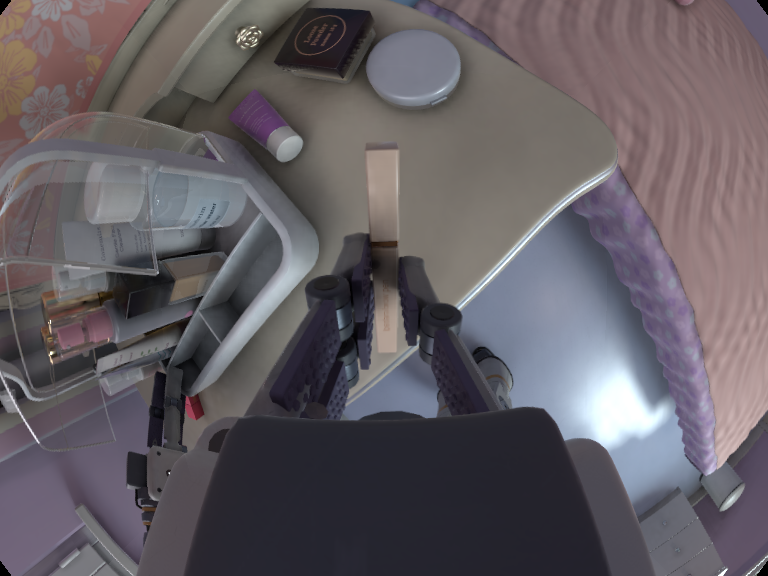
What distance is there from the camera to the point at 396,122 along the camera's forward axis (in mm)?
206

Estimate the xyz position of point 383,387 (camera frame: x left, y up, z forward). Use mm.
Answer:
(2, -402, 1099)

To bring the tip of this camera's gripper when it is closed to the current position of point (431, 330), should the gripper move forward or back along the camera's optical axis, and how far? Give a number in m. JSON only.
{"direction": "back", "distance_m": 0.038}

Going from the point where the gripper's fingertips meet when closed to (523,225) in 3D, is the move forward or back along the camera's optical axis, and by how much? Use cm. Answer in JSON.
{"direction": "forward", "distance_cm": 6.7}

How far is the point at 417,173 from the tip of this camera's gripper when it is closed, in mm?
123

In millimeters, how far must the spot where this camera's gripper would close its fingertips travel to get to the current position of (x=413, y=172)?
123

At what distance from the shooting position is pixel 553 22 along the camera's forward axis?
36.2 centimetres

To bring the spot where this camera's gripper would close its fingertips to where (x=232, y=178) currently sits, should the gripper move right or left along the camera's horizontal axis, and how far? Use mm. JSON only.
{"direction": "left", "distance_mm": 111}

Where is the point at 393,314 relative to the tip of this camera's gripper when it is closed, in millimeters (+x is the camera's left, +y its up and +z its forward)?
(-5, -14, 26)

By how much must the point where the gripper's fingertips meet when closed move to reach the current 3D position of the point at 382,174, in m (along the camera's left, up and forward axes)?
(0.001, 0.044, -0.029)

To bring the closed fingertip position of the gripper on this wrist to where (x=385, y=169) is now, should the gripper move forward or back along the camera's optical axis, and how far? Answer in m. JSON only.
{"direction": "back", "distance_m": 0.031}

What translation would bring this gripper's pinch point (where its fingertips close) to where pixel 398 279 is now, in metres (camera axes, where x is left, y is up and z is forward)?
(-0.006, 0.005, 0.008)

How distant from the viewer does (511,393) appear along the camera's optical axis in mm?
982

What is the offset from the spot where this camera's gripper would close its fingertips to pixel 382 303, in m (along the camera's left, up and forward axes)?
(0.002, -0.008, 0.020)

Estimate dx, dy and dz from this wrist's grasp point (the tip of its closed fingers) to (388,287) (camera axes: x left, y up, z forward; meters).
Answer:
(-0.001, 0.001, 0.012)

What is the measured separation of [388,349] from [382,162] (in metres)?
0.120

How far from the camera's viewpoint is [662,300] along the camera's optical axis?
1.532ft

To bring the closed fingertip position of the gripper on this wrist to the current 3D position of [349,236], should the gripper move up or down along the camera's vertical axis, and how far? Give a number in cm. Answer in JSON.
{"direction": "up", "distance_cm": 2.5}
